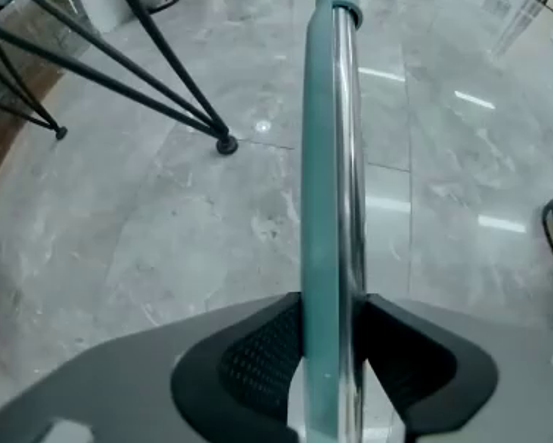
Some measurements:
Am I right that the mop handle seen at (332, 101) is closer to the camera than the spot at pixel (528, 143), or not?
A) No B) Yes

B) Yes

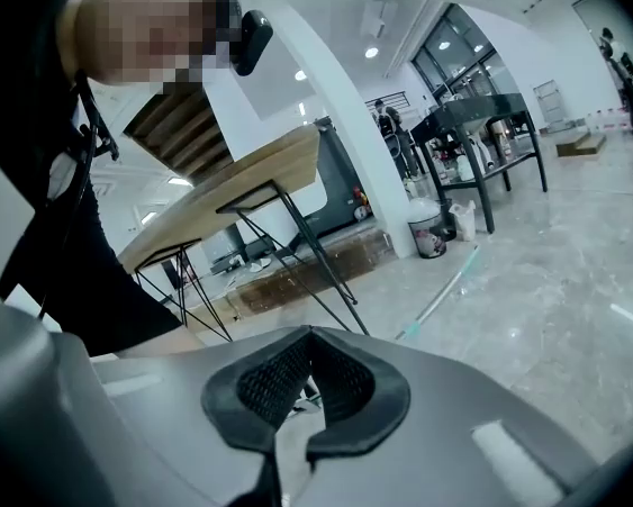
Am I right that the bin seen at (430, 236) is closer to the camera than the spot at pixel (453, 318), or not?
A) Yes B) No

B) No

